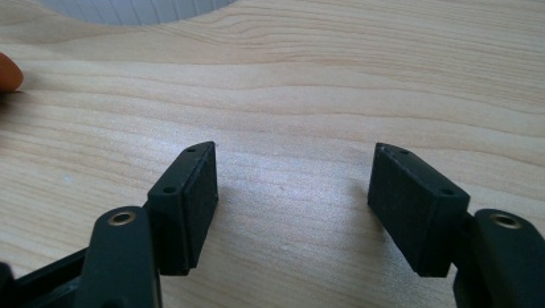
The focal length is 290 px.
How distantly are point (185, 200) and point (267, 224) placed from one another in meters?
0.044

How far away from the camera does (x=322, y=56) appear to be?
14.5 centimetres

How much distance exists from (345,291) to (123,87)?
0.415 ft

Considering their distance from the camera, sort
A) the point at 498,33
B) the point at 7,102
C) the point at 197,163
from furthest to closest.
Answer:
1. the point at 498,33
2. the point at 7,102
3. the point at 197,163

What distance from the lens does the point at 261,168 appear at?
114mm

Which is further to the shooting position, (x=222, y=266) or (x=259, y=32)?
(x=259, y=32)

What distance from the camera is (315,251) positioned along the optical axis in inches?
3.89

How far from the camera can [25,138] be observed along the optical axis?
0.119 meters

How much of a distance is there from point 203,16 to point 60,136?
9.4 cm

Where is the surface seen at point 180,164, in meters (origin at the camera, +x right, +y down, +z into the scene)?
(-0.026, 0.003, 0.079)

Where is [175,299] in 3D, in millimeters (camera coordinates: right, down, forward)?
(-31, 47, 91)

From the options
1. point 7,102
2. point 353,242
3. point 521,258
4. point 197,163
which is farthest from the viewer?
point 7,102

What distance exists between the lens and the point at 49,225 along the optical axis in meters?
0.101

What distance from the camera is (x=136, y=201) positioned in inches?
4.19

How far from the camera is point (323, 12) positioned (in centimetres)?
16.3

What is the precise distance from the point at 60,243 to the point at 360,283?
0.340 ft

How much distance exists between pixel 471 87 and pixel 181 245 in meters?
0.146

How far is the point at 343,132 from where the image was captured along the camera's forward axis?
0.123 metres

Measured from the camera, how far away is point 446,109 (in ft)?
0.428

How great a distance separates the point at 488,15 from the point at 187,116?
0.583ft

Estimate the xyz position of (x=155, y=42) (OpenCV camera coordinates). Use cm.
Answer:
(-6.1, -5.8, 14.8)

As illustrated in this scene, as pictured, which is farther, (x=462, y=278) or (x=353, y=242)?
(x=353, y=242)
